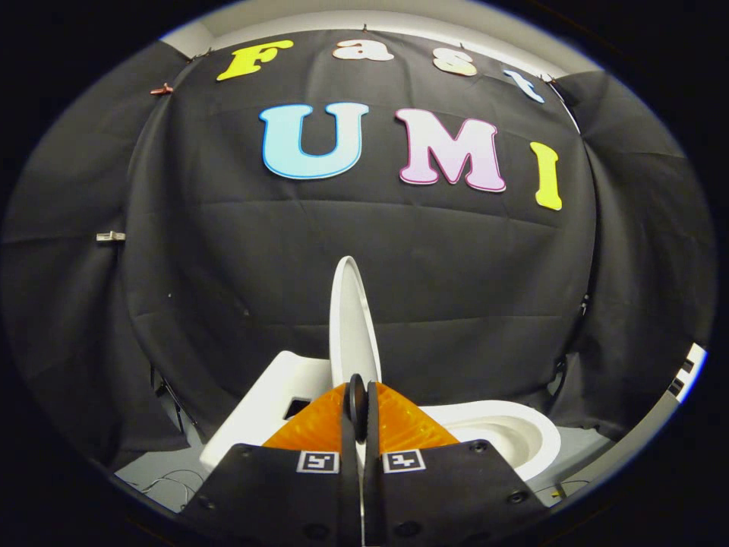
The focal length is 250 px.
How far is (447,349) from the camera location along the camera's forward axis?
0.733 meters

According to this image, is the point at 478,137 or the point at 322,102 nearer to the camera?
the point at 322,102

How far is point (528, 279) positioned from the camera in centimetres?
73.0

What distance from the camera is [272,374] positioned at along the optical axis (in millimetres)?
365

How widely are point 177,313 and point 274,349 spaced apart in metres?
0.359

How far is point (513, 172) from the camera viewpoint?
673 mm

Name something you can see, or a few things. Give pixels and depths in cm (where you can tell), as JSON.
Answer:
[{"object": "white ceramic toilet bowl", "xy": [514, 432], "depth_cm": 40.3}, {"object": "white oval plastic toilet lid", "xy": [350, 319]}]

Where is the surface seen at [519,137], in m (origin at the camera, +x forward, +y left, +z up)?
(0.656, -0.574, 0.588)

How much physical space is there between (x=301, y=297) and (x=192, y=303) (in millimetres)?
361

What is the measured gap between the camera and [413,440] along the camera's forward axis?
75 mm

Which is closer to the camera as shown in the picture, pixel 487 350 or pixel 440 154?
pixel 440 154

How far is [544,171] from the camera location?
0.681 metres

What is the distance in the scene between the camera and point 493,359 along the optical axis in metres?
0.761

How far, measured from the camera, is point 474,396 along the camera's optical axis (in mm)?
780

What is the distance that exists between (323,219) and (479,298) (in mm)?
538

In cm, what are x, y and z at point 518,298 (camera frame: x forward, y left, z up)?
(73.5, -52.8, -9.1)

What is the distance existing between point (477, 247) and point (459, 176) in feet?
0.828
